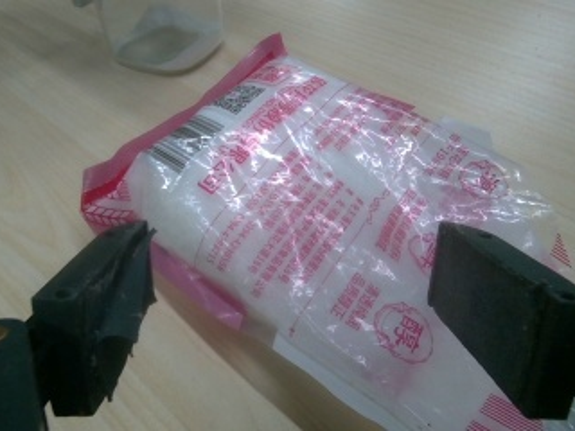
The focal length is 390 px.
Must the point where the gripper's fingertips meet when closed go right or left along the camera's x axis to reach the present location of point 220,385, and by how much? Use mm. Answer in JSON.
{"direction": "left", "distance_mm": 24}

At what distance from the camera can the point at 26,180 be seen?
20.2cm

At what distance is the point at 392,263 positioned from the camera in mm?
141

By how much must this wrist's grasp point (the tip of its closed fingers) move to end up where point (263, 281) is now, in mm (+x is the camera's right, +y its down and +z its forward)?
(-8, 16, 21)

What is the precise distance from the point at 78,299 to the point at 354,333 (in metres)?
0.093

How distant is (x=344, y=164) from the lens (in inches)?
6.29

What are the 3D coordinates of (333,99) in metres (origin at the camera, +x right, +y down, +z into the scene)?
(0.020, -0.052, 0.176)

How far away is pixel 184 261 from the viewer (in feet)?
0.469

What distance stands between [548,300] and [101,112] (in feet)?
0.826

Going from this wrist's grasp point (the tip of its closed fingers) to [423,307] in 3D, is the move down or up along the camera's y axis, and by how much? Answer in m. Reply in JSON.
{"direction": "down", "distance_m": 0.024}

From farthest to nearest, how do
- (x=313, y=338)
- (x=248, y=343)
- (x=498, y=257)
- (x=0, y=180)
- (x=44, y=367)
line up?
(x=0, y=180) > (x=248, y=343) > (x=313, y=338) > (x=498, y=257) > (x=44, y=367)

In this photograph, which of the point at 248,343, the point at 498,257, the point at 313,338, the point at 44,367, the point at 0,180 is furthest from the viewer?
the point at 0,180

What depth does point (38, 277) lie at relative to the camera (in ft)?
0.539

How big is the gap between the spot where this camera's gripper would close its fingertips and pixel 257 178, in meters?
0.041

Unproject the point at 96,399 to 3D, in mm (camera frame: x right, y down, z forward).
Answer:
(-33, 32, 65)

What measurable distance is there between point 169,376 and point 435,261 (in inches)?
3.99

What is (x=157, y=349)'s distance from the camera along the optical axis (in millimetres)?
146

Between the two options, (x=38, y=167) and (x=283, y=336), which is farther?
(x=38, y=167)

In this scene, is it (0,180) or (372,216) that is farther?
(0,180)

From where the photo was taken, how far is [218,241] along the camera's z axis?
0.137 meters

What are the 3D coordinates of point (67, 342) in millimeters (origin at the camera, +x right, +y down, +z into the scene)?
(-35, 20, 60)

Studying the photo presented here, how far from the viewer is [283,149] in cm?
15.5

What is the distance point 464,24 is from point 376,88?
0.419 feet

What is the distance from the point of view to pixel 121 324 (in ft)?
0.245

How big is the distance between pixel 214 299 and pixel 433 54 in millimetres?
250

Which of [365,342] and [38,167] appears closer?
[365,342]
